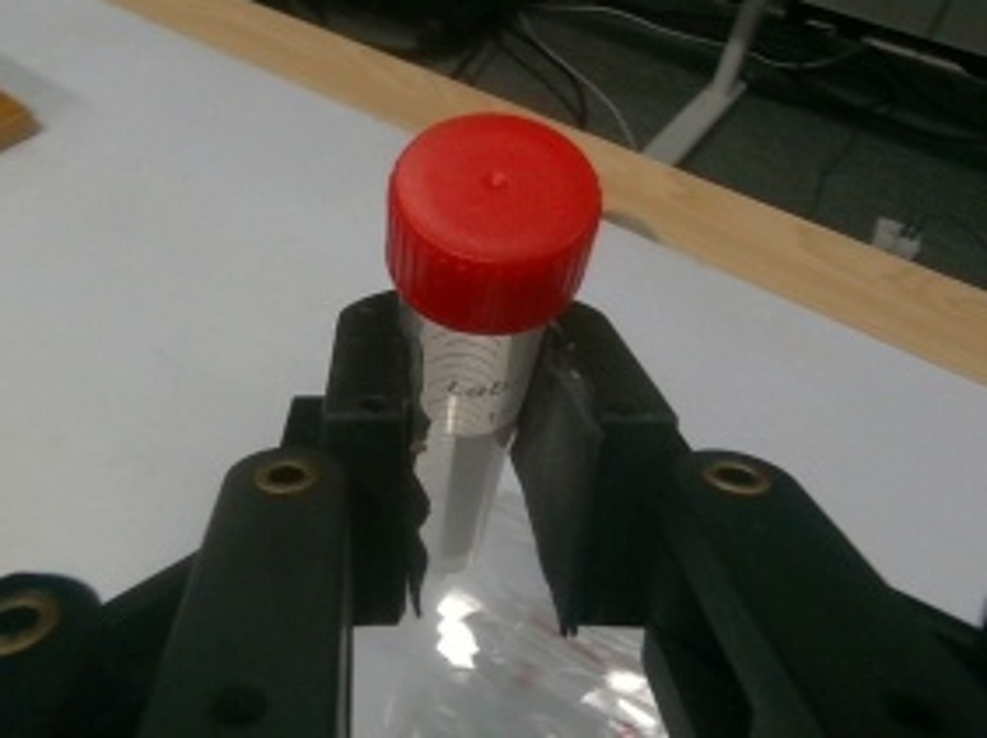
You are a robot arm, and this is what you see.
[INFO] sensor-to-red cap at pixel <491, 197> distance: 73 mm
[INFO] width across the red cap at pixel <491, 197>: 19 mm
